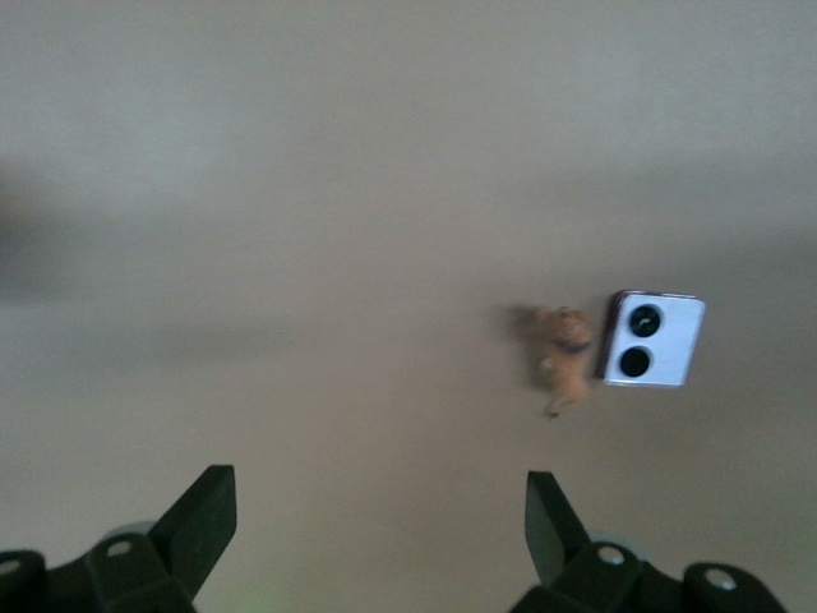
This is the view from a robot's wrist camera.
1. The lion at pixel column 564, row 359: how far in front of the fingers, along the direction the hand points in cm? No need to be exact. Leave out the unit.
25
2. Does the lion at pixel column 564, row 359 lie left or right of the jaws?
right
